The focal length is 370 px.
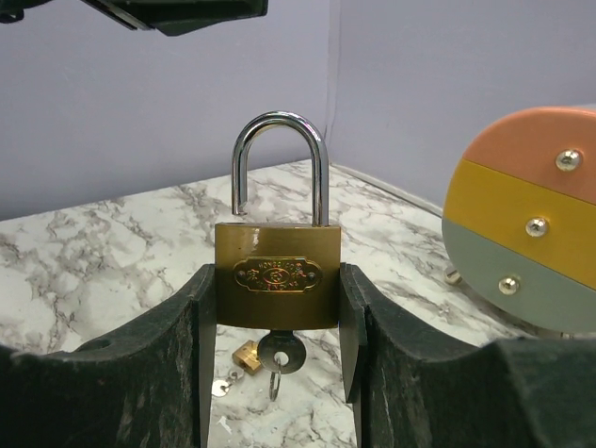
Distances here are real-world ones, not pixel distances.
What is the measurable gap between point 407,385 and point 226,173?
2.638ft

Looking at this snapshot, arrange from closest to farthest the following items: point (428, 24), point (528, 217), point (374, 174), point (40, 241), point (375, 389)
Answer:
point (375, 389), point (528, 217), point (40, 241), point (428, 24), point (374, 174)

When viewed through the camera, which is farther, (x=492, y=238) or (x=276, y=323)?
(x=492, y=238)

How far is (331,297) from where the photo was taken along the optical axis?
0.135 m

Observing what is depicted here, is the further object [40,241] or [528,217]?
[40,241]

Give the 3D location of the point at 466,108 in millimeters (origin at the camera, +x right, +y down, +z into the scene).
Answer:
(300, -205, 656)

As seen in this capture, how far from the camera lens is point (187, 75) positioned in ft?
2.262

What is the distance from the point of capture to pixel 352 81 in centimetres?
84.5

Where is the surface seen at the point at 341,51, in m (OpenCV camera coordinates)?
(0.099, -0.396, 0.848)

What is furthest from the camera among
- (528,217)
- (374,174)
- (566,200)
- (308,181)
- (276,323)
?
(374,174)

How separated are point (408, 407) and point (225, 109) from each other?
0.771 meters

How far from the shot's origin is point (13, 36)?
518 millimetres

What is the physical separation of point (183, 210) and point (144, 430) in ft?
1.976

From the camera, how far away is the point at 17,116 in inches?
21.97

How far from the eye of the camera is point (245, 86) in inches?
30.29

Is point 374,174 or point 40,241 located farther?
point 374,174

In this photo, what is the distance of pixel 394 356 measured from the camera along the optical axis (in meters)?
0.066

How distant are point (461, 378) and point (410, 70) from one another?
777mm

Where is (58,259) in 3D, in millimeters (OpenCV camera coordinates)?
(-322, 48, 494)

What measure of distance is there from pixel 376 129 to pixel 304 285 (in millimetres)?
749

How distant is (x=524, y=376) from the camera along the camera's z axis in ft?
0.111

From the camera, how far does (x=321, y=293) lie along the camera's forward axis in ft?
0.440

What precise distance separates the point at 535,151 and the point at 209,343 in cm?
39.8
